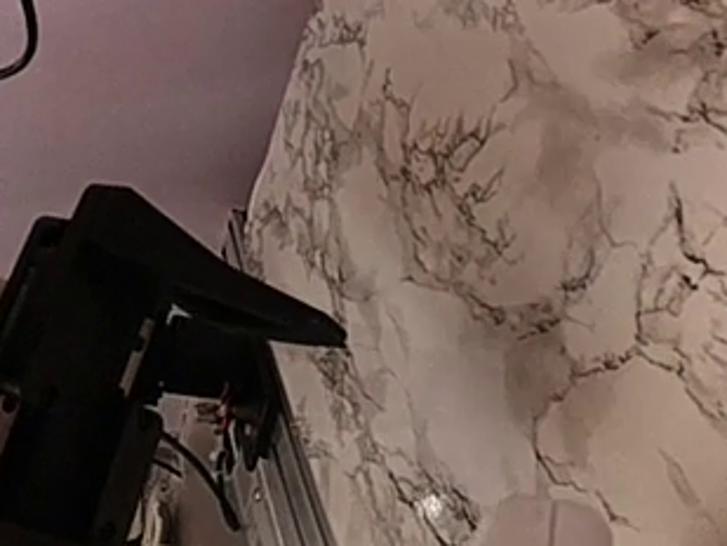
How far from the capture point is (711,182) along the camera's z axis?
0.21m

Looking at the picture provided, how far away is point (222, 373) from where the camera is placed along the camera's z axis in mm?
621

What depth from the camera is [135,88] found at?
727 mm

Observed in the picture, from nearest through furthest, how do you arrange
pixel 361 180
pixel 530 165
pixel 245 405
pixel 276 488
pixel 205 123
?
1. pixel 530 165
2. pixel 361 180
3. pixel 276 488
4. pixel 245 405
5. pixel 205 123

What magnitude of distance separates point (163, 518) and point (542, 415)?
2.355ft

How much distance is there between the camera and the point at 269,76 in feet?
2.47

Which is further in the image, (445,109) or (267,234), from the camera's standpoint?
(267,234)

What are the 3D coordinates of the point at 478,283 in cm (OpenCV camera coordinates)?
(4.6, 0.4, 32.2)

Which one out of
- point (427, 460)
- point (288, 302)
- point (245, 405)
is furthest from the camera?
point (245, 405)

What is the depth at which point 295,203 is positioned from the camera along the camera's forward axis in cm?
60.2

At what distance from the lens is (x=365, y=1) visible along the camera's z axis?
0.53 metres

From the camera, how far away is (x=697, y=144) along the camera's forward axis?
214 mm

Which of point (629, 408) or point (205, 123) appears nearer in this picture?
point (629, 408)

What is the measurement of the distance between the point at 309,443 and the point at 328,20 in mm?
326

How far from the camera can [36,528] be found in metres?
0.24

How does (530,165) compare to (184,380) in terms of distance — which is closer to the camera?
(530,165)

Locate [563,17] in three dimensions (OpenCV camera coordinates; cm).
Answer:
(7.5, -9.7, 29.2)

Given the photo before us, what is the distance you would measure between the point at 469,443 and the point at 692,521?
12.4 cm

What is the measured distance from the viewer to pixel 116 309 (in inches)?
9.95

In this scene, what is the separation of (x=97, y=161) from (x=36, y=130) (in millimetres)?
67

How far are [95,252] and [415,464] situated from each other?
0.580 feet

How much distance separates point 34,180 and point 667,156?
664 mm

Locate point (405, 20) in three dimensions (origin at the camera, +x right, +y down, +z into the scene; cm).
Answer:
(2.3, -14.6, 45.4)
